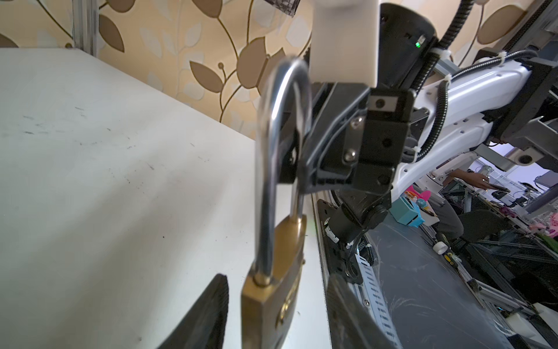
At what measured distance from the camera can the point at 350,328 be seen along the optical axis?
0.07 m

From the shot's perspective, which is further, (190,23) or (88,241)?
(190,23)

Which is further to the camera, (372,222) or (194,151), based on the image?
(194,151)

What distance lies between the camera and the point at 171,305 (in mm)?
208

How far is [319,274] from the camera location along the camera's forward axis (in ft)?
1.09

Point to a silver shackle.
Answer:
[271,135]

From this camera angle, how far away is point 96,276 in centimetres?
19.7

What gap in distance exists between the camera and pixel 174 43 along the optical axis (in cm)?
54.7

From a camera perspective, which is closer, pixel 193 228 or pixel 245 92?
pixel 193 228

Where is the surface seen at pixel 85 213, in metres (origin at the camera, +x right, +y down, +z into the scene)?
(-0.232, 0.043, 0.234)

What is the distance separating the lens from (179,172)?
35.4cm

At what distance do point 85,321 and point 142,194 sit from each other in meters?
0.15

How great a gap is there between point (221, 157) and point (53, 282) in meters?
0.31

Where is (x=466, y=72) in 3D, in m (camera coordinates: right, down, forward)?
(0.262, -0.133, 0.270)

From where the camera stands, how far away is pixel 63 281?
0.18 metres

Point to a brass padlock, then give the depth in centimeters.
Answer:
(271, 302), 6.8 centimeters

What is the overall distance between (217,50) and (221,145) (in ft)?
0.89

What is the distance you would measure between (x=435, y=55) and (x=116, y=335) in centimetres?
38.1

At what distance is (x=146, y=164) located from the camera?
331 millimetres
